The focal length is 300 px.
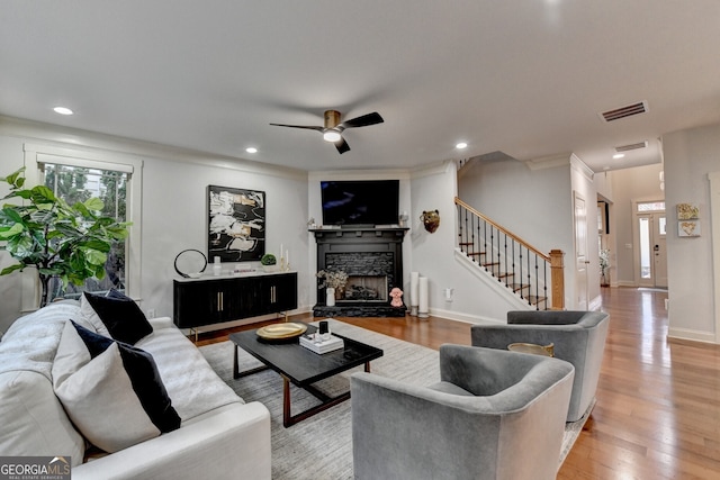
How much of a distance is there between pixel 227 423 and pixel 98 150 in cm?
416

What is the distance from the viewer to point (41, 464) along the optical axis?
0.95 m

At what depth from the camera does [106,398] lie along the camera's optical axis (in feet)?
3.56

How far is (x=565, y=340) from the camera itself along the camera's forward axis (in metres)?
2.04

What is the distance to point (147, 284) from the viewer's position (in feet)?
13.3

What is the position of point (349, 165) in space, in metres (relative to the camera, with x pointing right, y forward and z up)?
(-0.19, 5.38, 1.32)

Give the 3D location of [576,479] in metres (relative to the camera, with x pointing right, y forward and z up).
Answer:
(1.17, 1.64, -1.29)

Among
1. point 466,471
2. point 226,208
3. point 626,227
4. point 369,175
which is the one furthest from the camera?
point 626,227

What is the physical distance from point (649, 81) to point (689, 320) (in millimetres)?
3091

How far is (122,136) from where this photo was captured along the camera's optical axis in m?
3.82

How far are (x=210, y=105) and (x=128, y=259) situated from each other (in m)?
2.39

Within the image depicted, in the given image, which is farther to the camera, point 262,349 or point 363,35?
point 262,349

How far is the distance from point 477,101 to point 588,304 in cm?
459

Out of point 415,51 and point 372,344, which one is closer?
point 415,51

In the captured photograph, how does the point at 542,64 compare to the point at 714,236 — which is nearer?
the point at 542,64

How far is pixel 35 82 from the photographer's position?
2.54 meters

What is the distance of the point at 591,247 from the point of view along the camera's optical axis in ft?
18.8

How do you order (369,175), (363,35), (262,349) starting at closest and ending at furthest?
1. (363,35)
2. (262,349)
3. (369,175)

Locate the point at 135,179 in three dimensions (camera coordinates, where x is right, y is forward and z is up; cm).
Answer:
(-295, 398, 80)

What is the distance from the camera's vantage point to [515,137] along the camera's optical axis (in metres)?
4.02

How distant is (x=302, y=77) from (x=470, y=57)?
1330 mm

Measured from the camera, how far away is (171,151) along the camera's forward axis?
4.25 meters

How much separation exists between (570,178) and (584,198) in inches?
40.0
